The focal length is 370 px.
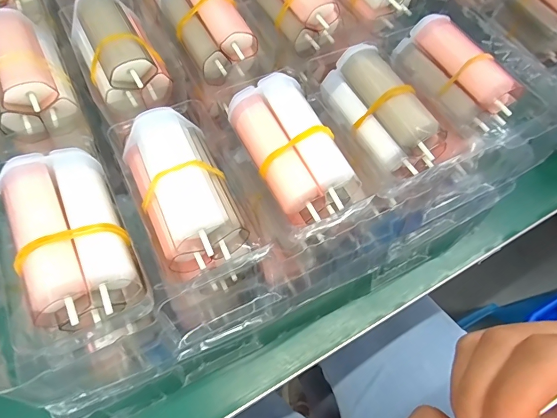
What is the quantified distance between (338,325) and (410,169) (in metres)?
0.10

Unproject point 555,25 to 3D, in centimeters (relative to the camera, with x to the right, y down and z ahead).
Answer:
(21.6, -14.3, 29.0)

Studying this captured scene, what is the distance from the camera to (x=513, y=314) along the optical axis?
2.650 feet

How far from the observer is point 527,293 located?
3.476 ft

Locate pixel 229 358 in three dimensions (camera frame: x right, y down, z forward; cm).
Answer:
(-2.8, 8.5, 21.2)

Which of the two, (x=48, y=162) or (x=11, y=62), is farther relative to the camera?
(x=11, y=62)

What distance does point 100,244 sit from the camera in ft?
0.47

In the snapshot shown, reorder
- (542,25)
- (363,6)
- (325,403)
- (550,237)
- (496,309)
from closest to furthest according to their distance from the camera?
(363,6) < (542,25) < (325,403) < (496,309) < (550,237)

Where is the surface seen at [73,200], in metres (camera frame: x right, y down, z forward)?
(-0.082, -0.003, 0.148)

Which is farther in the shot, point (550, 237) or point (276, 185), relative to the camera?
point (550, 237)

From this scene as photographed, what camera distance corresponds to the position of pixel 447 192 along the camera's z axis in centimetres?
20.7

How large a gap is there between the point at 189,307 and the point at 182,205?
53mm

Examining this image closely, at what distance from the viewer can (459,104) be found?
19.1 centimetres

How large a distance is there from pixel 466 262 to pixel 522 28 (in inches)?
8.44

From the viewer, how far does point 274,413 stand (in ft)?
1.24

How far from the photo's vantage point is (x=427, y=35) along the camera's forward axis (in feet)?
0.67

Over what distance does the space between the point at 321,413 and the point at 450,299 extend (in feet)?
2.56

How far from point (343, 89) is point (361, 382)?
31.5 centimetres

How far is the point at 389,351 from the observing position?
1.209 feet

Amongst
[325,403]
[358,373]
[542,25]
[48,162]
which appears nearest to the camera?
[48,162]

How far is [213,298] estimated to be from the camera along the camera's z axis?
0.587 ft

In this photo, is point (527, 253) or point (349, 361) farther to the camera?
point (527, 253)

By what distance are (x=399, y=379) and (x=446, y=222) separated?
0.692ft
